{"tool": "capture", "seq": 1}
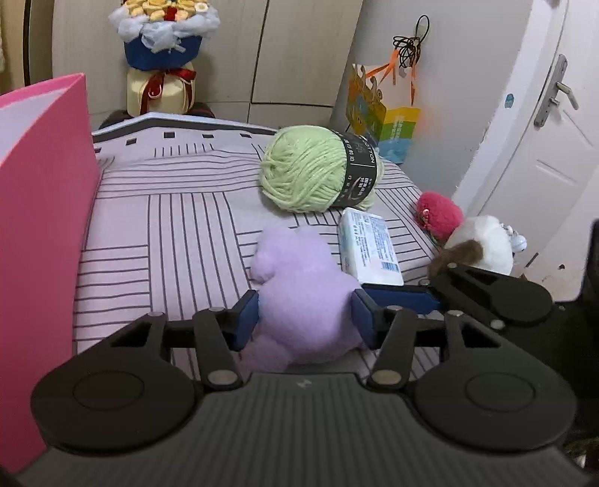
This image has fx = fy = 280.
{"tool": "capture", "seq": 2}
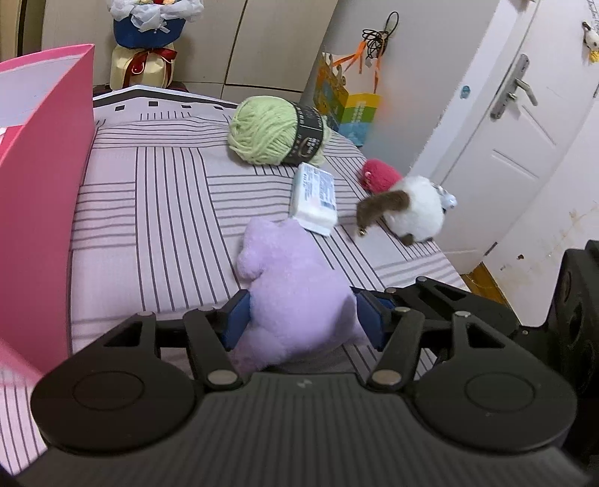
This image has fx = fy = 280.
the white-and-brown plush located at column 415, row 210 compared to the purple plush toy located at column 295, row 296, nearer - the purple plush toy
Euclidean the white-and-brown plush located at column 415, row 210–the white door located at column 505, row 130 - 0.693 m
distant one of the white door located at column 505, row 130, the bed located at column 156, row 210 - the white door
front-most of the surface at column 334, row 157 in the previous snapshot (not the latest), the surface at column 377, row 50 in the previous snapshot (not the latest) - the surface at column 334, row 157 in the previous snapshot (not the latest)
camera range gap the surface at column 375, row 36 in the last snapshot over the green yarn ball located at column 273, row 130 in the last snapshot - 0.402 m
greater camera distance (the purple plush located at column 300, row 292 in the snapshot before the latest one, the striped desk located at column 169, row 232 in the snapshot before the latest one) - the striped desk
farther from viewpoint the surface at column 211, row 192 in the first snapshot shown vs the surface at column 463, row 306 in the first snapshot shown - the surface at column 211, row 192 in the first snapshot shown
